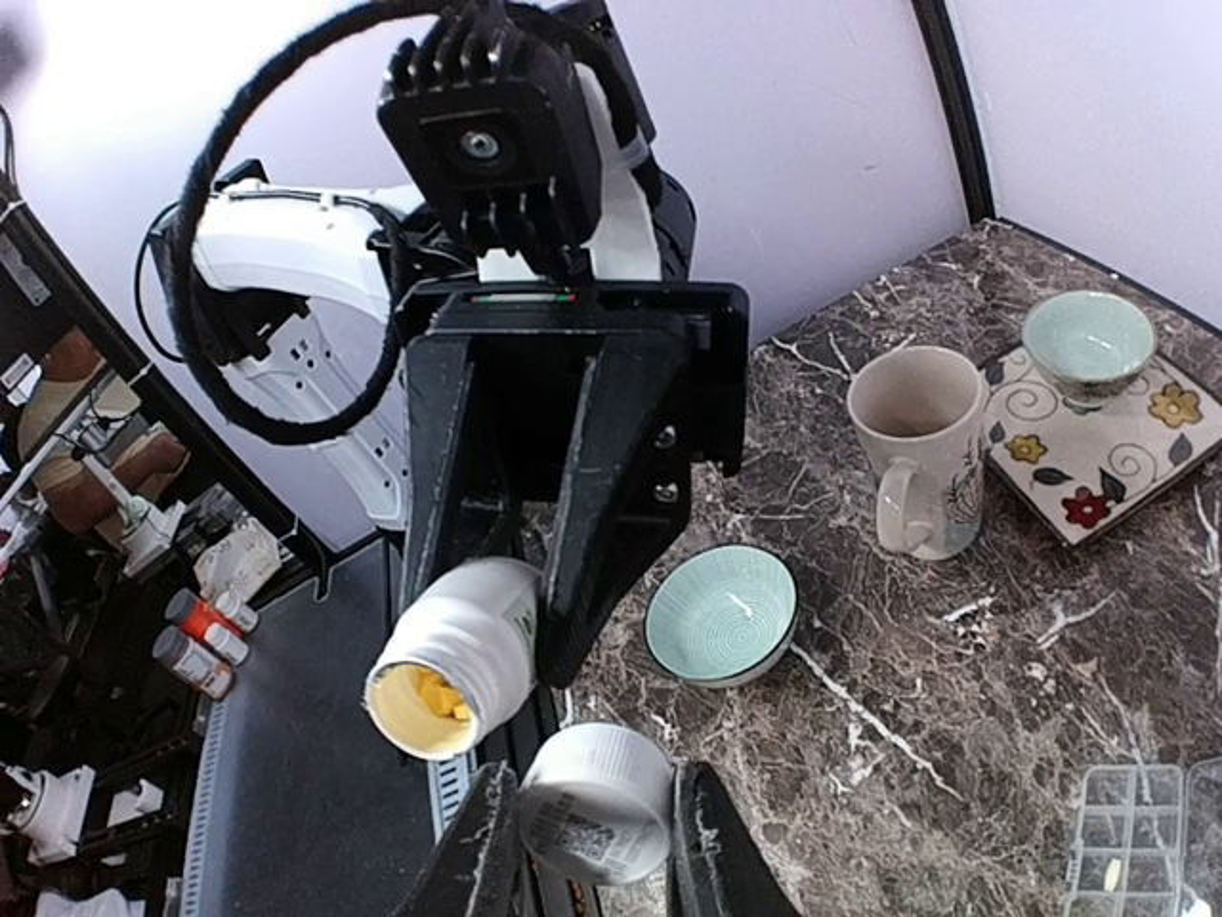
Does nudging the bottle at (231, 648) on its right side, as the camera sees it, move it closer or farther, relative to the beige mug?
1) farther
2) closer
1) farther
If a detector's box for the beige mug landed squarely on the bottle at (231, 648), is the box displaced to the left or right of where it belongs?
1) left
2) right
1) left
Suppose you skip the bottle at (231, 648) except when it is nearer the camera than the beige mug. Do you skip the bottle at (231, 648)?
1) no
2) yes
2) yes
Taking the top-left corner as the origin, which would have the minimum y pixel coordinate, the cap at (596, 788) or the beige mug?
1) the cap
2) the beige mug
2) the beige mug
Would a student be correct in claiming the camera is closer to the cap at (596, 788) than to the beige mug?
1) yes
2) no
1) yes
